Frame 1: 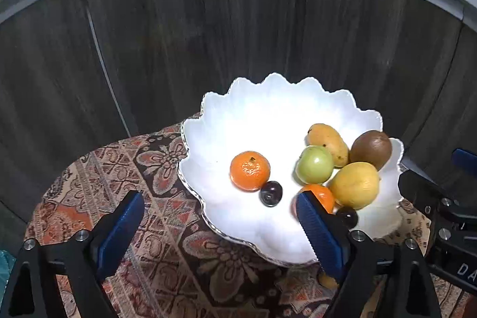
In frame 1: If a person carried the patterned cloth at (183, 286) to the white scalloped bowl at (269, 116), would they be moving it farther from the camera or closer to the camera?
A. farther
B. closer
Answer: A
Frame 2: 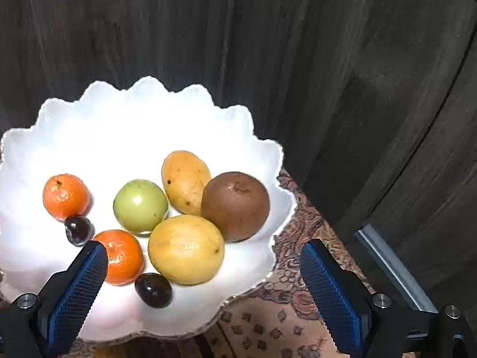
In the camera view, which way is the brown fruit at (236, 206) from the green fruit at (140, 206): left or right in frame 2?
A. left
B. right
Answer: B
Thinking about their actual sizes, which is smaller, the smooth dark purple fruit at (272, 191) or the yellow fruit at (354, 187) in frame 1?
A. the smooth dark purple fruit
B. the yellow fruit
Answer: A
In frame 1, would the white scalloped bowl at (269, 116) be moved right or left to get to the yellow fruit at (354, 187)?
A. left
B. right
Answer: B
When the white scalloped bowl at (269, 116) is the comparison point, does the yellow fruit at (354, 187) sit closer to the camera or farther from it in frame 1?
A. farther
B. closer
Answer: B
